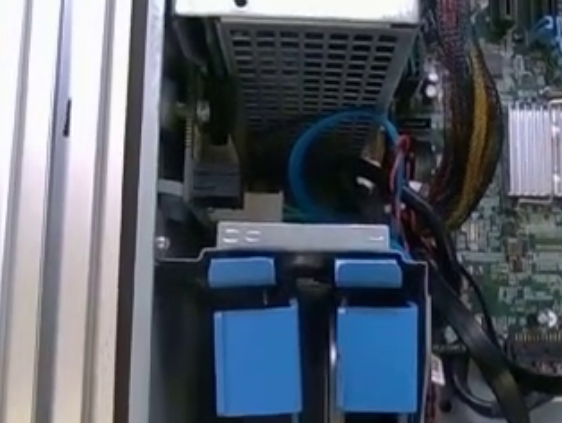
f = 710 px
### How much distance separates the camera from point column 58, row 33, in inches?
Estimated at 14.4 in.

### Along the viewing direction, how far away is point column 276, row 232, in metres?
The camera is 0.182 m from point column 276, row 232.

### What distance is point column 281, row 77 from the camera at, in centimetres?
Close to 21.8 cm.

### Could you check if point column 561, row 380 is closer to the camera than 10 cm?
nope

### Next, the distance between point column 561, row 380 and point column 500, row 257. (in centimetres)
I'd say 6.1 cm.

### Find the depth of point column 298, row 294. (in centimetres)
Approximately 18.4 cm.

